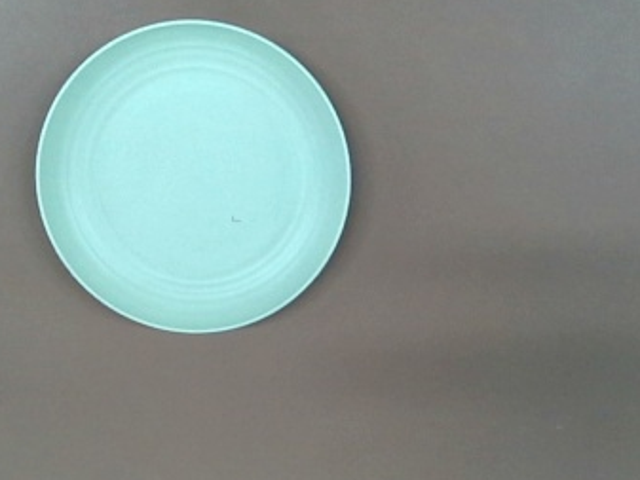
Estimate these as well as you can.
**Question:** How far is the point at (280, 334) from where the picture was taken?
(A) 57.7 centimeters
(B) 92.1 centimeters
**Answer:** (A)

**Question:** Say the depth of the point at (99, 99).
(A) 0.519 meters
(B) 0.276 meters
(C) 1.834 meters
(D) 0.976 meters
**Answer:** (A)

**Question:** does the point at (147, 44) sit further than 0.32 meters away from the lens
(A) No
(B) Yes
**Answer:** (B)

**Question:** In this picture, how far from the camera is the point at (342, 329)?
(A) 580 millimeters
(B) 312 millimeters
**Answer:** (A)

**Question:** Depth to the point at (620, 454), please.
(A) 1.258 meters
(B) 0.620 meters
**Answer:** (B)

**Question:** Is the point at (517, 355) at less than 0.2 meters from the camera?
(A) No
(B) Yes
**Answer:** (A)

